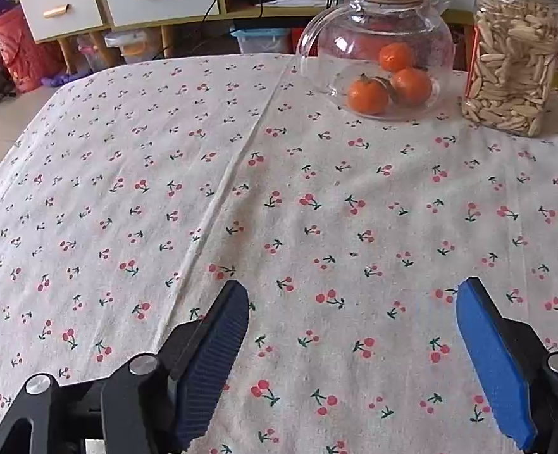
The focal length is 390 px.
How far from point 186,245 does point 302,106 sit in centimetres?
18.8

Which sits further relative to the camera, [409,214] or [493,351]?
[409,214]

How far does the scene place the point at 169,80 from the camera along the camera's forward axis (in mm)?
452

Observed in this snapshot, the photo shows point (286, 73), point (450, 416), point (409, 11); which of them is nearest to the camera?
point (450, 416)

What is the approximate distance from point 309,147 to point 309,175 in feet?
0.113

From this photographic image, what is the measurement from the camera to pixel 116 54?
3.674 feet

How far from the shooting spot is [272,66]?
432mm

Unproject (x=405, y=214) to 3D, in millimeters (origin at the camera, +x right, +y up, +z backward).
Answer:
(96, 9, -287)

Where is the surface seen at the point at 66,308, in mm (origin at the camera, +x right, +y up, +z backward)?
(-175, -68, -278)

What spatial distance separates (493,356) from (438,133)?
289 millimetres

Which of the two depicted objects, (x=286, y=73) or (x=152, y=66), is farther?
(x=152, y=66)

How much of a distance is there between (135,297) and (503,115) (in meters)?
0.355

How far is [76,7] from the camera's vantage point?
0.933 meters

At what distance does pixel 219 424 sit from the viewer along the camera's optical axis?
8.46 inches

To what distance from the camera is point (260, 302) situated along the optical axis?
0.262 metres

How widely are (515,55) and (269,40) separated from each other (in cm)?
81.7

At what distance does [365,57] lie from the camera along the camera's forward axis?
32.0cm

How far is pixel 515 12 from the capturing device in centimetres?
23.9

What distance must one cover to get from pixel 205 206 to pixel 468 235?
20.7 centimetres

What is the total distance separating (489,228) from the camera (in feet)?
0.864

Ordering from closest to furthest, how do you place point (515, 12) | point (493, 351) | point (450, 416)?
1. point (493, 351)
2. point (450, 416)
3. point (515, 12)

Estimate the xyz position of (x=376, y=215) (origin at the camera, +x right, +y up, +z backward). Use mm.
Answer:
(73, 8, -290)

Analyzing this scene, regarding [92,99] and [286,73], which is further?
[92,99]
